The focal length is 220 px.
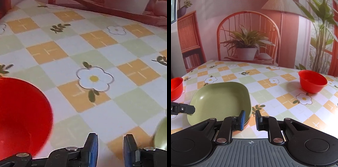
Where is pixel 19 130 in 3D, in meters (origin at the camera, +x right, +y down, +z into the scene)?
(-0.078, 0.055, 0.258)

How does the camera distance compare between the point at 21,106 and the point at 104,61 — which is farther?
the point at 104,61

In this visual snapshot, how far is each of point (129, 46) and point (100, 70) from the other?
10.4 centimetres

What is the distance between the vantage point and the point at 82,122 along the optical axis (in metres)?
0.284

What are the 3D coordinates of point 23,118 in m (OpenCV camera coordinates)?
(-0.073, 0.042, 0.259)

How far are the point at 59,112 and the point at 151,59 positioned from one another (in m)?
0.212

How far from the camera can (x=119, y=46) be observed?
1.397ft

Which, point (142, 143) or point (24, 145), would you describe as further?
point (142, 143)

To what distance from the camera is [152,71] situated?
378mm

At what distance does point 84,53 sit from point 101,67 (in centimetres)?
4.4

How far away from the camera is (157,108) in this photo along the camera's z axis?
1.039ft

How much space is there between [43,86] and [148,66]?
0.191 m

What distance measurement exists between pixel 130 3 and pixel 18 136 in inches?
18.90

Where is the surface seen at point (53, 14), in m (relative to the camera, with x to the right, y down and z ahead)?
(-0.070, -0.157, 0.495)

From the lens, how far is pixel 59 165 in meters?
0.087

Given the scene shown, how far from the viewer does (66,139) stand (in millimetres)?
262

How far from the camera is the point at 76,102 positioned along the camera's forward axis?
307 mm

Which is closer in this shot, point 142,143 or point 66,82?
point 142,143

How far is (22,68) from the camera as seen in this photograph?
346 mm

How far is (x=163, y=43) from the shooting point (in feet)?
1.515

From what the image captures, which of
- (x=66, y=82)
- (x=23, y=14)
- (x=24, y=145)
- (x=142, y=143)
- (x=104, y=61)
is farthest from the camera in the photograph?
(x=23, y=14)

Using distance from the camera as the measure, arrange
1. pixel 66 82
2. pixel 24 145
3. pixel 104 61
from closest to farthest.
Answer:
pixel 24 145 → pixel 66 82 → pixel 104 61

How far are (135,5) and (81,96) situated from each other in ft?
1.260
